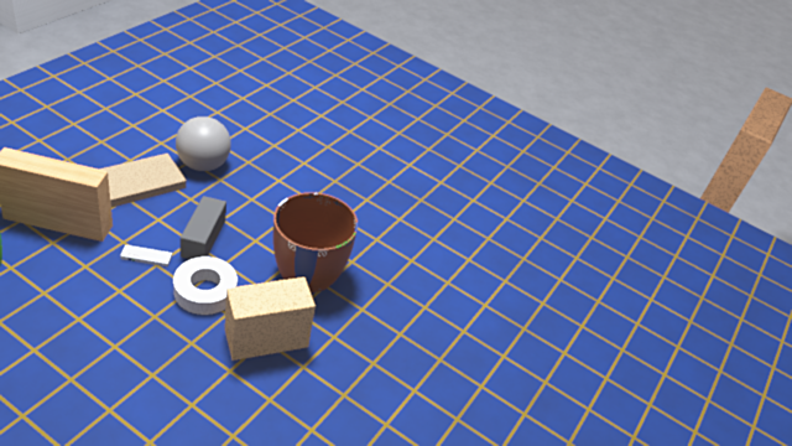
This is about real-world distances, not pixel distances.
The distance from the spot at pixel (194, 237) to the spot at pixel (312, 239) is 13.1 centimeters.
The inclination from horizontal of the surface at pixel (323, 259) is 88 degrees.
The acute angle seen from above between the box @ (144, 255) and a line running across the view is 4 degrees.
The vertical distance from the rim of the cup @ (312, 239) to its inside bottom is 7.8 centimeters.
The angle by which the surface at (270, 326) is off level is 90 degrees.
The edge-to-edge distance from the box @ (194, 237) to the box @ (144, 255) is 0.9 centimeters.
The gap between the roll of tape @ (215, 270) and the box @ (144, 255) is 2.1 centimeters.
